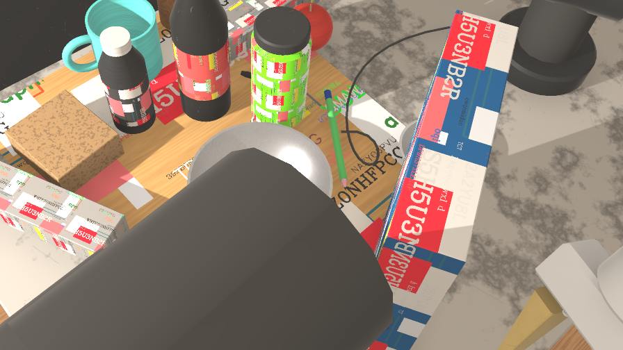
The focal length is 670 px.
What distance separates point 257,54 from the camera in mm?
696

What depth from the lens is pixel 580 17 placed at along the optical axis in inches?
30.55

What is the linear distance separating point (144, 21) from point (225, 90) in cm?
14.8

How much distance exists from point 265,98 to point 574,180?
377mm

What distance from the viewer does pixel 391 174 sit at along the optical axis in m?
0.775

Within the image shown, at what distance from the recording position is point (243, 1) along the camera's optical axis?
0.854 metres

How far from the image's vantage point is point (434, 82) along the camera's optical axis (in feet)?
1.567

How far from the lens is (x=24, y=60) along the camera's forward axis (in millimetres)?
1169

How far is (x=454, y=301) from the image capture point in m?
0.697

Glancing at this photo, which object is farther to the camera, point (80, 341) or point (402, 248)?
point (402, 248)

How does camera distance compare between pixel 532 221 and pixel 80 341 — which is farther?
pixel 532 221

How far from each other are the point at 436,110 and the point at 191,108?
0.390m

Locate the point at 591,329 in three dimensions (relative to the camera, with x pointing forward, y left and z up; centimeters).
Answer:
(37.8, -15.9, -8.8)

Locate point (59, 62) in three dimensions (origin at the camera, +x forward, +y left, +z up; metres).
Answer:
(0.827, 0.312, 0.139)

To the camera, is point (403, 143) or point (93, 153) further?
point (403, 143)

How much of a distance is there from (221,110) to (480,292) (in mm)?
358

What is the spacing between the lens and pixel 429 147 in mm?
446
